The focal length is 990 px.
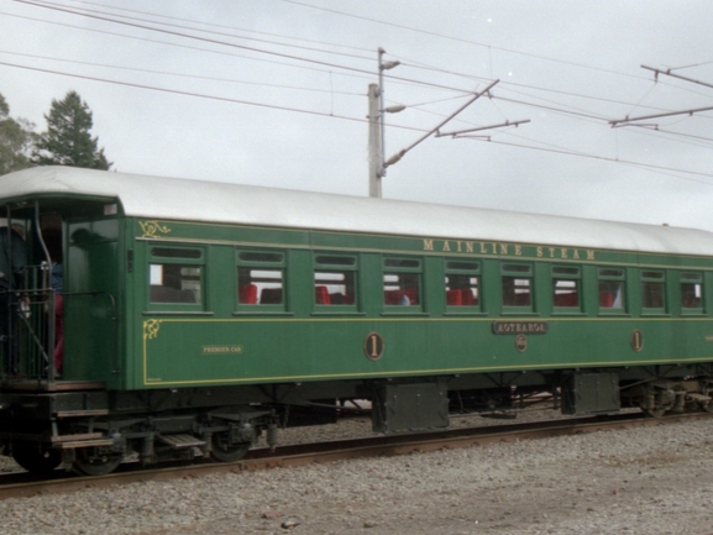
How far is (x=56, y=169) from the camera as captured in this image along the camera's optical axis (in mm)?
11452

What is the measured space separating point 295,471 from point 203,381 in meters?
1.52

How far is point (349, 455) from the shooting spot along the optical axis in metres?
13.1

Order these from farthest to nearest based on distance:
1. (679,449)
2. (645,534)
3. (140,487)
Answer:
(679,449)
(140,487)
(645,534)

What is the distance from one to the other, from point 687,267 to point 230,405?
9.64 m

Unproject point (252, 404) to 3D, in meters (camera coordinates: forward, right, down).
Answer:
(13.00, -1.34, 1.78)

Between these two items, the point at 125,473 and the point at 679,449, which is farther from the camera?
the point at 679,449

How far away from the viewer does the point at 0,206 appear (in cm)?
1192

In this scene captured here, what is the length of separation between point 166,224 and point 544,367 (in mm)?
6967

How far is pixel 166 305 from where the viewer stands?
1146 centimetres

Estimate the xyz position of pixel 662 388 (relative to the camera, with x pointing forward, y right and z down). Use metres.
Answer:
(17.90, 5.62, 2.22)

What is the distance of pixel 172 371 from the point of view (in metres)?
11.4

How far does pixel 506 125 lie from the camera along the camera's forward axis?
67.2 feet

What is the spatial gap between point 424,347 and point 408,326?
0.46m

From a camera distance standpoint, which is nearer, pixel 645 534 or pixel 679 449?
pixel 645 534

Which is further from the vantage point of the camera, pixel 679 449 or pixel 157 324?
pixel 679 449

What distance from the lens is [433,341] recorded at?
46.6 feet

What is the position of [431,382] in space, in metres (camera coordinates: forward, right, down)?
(14.44, 1.10, 1.68)

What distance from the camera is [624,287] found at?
16890mm

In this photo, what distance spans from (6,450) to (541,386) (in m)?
8.61

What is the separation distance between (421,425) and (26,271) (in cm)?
581

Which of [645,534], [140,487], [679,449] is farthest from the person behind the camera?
[679,449]

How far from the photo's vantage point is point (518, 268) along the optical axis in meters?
15.3
